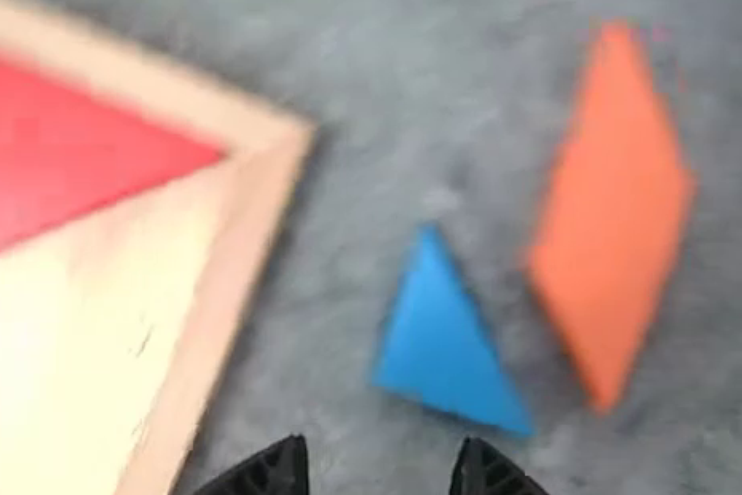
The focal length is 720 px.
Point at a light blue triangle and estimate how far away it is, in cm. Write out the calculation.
Position in the image: (442, 339)
Edges: (373, 380), (484, 327)
Span in the image = sqrt((484 - 373)^2 + (380 - 327)^2) = 123 px
Actual span ≈ 2.5 cm
Distance = focal length * actual span / span in the image = 720 * 2.5 / 123 = 14.6 cm
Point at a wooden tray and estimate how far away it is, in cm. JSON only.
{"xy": [227, 285], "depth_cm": 13.9}
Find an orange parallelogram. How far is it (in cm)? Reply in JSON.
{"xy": [613, 214], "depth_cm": 13.8}
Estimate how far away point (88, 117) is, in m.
0.133
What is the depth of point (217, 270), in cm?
13.9
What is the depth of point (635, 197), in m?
0.138
